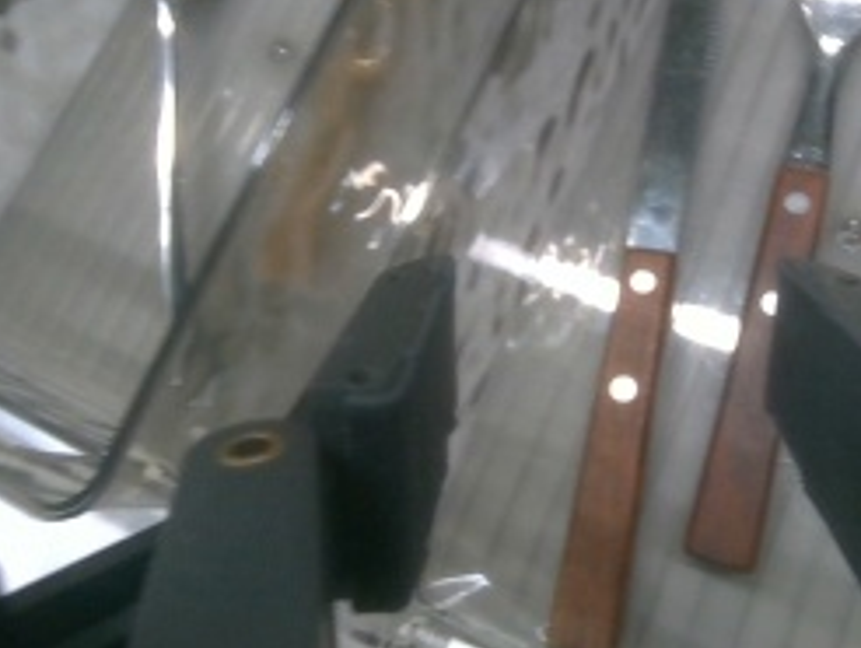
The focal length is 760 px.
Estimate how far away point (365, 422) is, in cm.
7.2
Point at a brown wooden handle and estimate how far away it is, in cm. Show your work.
Pixel: (722, 534)
Endpoints: (718, 567), (793, 167)
Apparent size = sqrt((793 - 718)^2 + (567 - 167)^2) = 407 px
Actual size ≈ 10.2 cm
Distance from the camera = focal length * actual size / apparent size = 760 * 10.2 / 407 = 19.0 cm
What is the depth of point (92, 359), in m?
0.233
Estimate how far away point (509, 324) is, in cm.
20.2
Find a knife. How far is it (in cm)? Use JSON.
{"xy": [589, 604], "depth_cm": 17.4}
